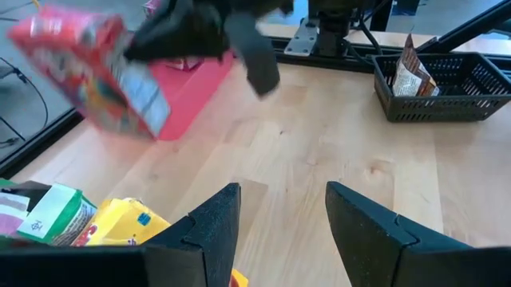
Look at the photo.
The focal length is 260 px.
In this image, the green-and-white carton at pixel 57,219 sits on the gripper's left.
Aiming the tool tip at the brown packet at pixel 413,84 without moving forward requires 19.2 cm right and 1.8 cm up.
Counting only the direction the gripper points, the green-and-white carton is ahead of the jaw tips by 3.8 cm.
Pointing the fingers straight at the black basket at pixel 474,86 calls for a shift of 30.7 cm right and 1.0 cm up.
Relative to where the jaws point in the wrist view, the red packet at pixel 72,42 is 6.3 cm up.
For the jaws to point directly at the green-and-white carton, the camera frame direction is down.
